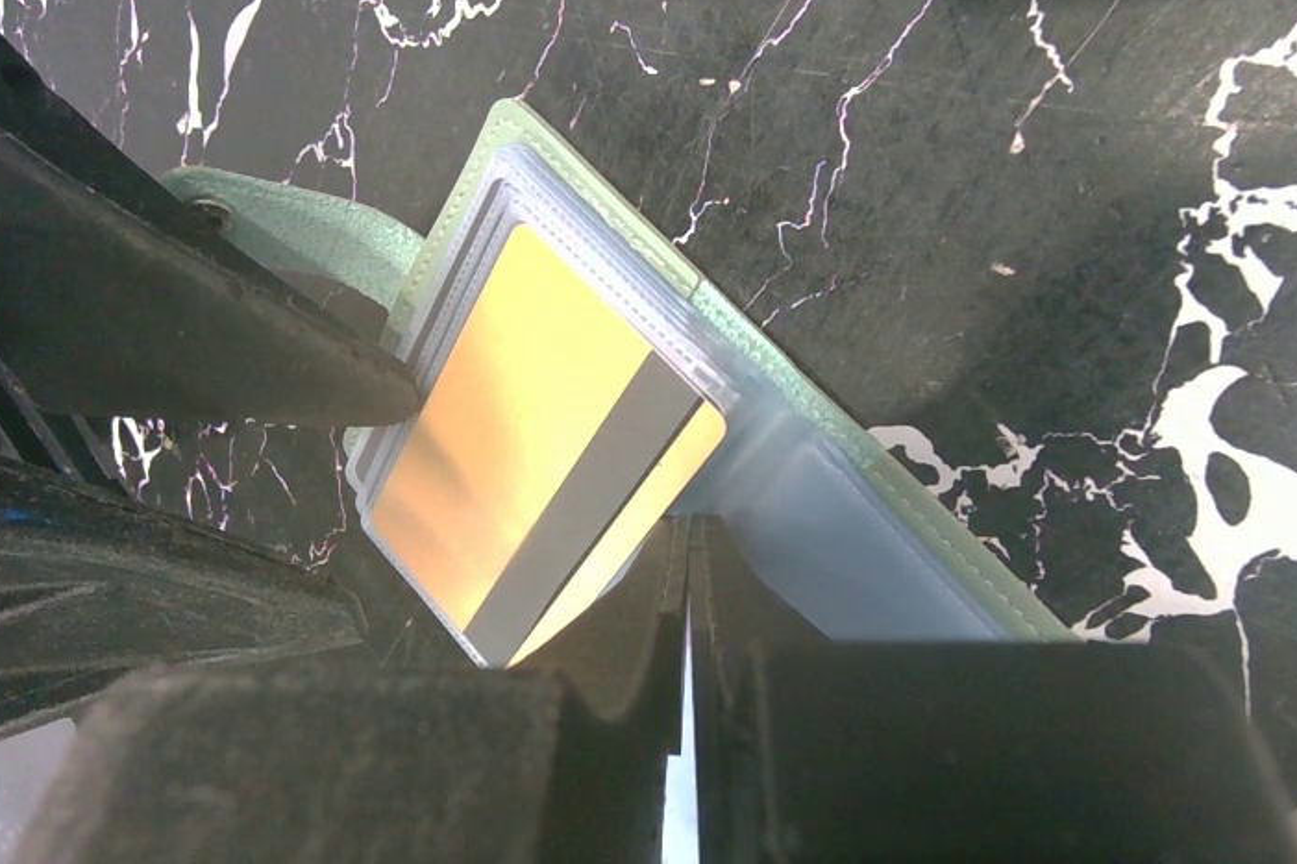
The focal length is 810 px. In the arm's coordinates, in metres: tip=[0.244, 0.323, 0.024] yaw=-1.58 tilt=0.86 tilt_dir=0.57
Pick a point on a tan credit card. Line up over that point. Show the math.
Tan credit card: pixel (565, 433)
Where the gripper would land: (686, 510)
Offset right in the picture ≈ -0.019 m
Offset up in the picture ≈ 0.015 m
Picture right, in the arm's axes = (cos(yaw), sin(yaw)) = (cos(-1.58), sin(-1.58)) = (-0.009, -1.000)
Picture up, in the arm's axes = (-sin(yaw), cos(yaw)) = (1.000, -0.009)
Move = offset right * picture right + offset up * picture up = -0.019 * (-0.009, -1.000) + 0.015 * (1.000, -0.009) = (0.015, 0.019) m
New position = tip + move = (0.244, 0.323) + (0.015, 0.019) = (0.259, 0.342) m
Length of the move = sqrt(0.015^2 + 0.019^2) = 0.024 m
Lined up before the move (within 0.02 m)? 0.024 >= 0.02, so no
